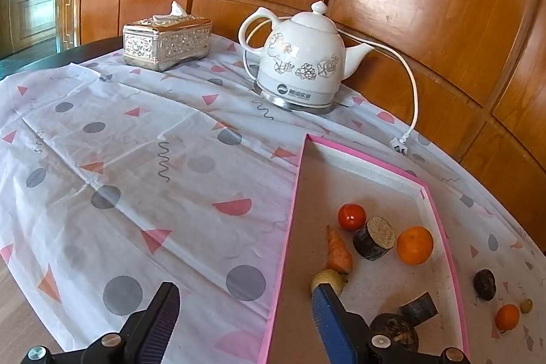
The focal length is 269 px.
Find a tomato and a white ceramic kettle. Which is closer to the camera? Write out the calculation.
Tomato: pixel (350, 217), depth ≈ 23.8 cm
White ceramic kettle: pixel (302, 59), depth ≈ 35.5 cm
Compare the depths: 23.8 < 35.5
Answer: tomato
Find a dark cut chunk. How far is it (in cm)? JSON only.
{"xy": [374, 238], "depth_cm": 21.9}
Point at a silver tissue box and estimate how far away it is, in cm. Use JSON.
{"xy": [168, 39], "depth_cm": 41.1}
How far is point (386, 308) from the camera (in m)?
0.20
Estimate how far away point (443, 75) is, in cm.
34.8
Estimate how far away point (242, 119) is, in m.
0.35
